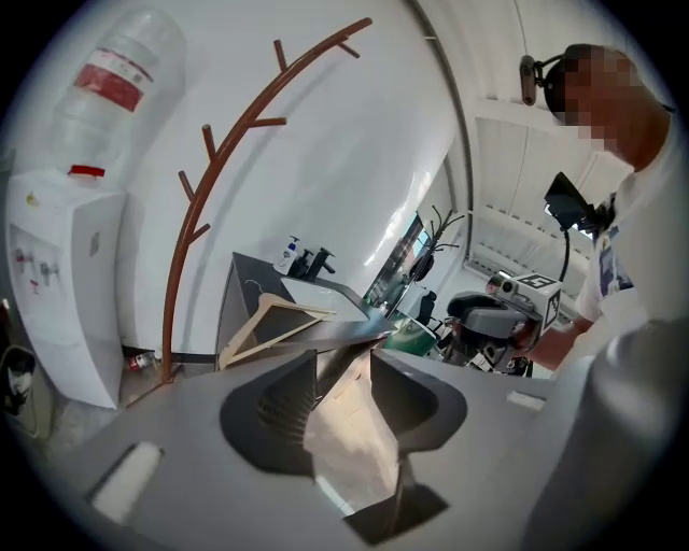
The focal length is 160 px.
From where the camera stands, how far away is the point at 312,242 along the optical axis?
839mm

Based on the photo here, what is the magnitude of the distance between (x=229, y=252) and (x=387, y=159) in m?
0.991

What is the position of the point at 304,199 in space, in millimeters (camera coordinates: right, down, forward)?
(-177, -339, 690)

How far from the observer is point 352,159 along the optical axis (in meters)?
0.727

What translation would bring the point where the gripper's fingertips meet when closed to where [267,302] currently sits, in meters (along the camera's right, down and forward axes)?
(-0.213, 0.024, 0.305)

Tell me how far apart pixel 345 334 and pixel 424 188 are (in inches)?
54.91

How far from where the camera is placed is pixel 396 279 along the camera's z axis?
231.3cm

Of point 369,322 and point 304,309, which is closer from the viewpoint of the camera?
point 304,309

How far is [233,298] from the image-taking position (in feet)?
1.651

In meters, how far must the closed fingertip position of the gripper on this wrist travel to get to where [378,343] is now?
0.793

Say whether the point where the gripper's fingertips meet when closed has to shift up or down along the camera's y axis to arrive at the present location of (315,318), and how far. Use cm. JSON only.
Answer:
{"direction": "down", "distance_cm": 9.0}

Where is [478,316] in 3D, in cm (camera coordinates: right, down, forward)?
(16.0, 5.1, 15.7)

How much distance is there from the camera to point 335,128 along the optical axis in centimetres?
58.9

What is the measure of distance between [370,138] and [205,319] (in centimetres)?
125.4

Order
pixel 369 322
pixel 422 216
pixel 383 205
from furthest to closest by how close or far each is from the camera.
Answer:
pixel 422 216, pixel 383 205, pixel 369 322

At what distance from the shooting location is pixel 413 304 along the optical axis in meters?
3.221

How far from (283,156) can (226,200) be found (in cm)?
27.8

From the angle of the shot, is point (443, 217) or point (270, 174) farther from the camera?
point (443, 217)

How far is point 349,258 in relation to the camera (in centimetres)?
107.9

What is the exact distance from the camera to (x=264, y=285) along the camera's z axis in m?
0.513

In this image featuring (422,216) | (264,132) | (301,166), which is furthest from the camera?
(422,216)

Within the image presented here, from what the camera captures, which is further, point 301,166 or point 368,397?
point 368,397

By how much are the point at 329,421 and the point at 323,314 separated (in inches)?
33.98

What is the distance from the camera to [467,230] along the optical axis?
306.7 centimetres

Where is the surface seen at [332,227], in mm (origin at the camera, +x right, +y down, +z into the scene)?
(-60, -255, 866)

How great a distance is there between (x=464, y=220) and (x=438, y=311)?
248.0cm

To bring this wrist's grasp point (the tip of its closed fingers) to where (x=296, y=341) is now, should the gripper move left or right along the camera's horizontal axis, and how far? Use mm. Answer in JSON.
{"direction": "left", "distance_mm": 120}
